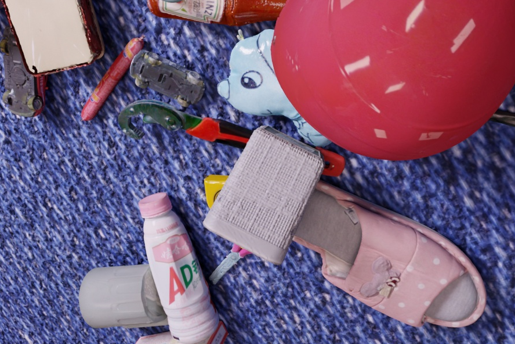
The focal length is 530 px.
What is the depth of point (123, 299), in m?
0.710
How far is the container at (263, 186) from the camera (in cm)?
55.9
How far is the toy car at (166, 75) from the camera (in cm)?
62.3
